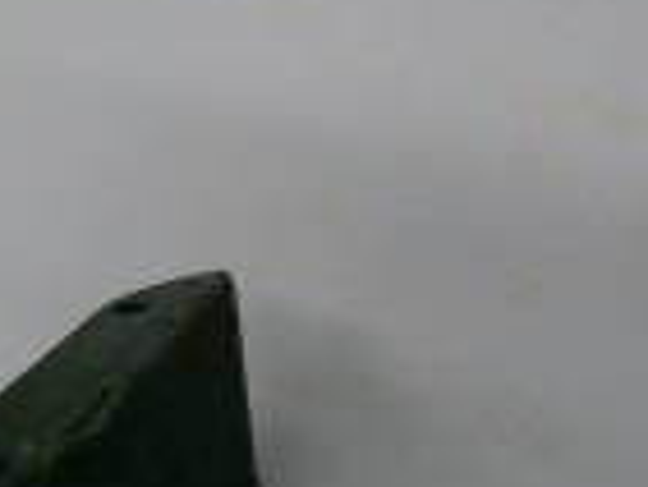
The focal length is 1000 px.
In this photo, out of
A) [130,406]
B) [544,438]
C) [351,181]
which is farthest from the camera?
[351,181]

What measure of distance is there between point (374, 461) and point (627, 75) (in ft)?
0.201

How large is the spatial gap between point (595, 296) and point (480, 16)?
0.045 m

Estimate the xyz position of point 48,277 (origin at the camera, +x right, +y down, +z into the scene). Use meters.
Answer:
(-0.033, 0.004, 0.134)

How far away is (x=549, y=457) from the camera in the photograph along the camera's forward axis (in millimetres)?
111

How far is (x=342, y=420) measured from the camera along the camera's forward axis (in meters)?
0.118

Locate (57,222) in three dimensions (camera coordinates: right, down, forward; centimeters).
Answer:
(-3.2, -0.2, 13.7)

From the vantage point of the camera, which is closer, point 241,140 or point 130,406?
point 130,406

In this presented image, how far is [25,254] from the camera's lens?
13.6 centimetres

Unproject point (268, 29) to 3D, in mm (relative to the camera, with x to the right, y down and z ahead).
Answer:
(-7, -29, 146)

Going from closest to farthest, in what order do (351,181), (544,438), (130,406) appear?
(130,406)
(544,438)
(351,181)

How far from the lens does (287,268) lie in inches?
5.05

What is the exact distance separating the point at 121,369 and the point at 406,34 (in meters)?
0.078

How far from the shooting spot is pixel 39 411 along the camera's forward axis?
0.244 feet

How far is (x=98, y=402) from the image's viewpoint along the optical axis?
0.247 feet

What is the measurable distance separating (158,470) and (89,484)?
0.033 feet

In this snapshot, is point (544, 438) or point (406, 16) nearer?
point (544, 438)

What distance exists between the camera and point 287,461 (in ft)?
0.385

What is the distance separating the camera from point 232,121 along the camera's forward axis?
0.140 metres

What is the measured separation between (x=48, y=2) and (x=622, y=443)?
0.332 feet

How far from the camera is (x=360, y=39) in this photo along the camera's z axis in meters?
0.142

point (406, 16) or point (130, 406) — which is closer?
point (130, 406)
